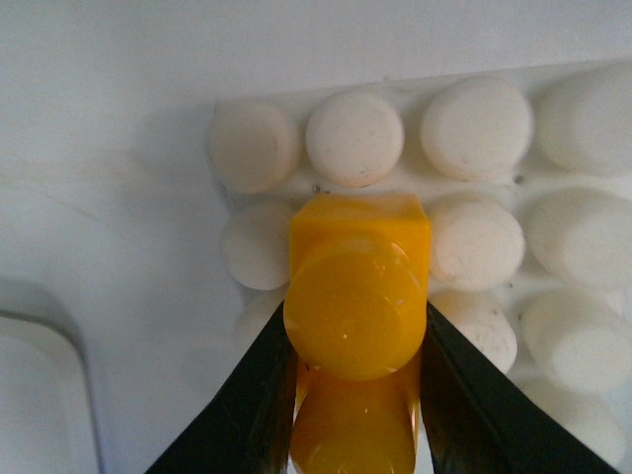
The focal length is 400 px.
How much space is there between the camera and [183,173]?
15.3cm

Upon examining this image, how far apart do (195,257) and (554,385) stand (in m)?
0.140

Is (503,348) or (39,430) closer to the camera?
(503,348)

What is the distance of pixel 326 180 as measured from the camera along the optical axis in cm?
12.3

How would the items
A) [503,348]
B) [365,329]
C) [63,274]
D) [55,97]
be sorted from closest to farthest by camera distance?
[365,329], [503,348], [55,97], [63,274]

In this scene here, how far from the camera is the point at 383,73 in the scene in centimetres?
12.7

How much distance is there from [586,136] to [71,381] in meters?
0.229

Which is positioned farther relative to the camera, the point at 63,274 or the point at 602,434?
the point at 63,274

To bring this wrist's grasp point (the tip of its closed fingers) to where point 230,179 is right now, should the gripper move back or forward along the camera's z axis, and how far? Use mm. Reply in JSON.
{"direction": "forward", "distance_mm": 20}

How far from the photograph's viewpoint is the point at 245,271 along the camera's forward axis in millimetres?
127

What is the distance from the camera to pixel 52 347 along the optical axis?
0.181m

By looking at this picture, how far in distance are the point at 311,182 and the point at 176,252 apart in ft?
0.237

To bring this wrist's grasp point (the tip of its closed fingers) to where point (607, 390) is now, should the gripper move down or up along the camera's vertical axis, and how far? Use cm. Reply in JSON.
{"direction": "down", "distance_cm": 2.7}

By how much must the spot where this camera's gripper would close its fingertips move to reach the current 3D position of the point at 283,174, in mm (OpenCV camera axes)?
(-20, -39, 18)

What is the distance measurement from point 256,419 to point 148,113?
0.128 meters

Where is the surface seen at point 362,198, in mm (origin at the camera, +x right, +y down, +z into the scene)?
(14, -13, 115)

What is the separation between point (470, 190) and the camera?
121mm

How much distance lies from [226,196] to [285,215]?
0.039m

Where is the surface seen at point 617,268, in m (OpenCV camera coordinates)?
(0.083, 0.007, 0.108)

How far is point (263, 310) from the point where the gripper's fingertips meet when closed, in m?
0.039

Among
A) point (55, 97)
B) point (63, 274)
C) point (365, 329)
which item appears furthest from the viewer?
point (63, 274)

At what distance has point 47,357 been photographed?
0.593ft

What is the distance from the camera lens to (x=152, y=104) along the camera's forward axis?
0.148 metres

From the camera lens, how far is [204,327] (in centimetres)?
17.0

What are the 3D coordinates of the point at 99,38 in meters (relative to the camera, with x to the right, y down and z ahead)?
(-0.080, -0.076, 0.144)

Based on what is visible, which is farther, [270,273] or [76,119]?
[76,119]

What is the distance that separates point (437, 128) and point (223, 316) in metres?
0.112
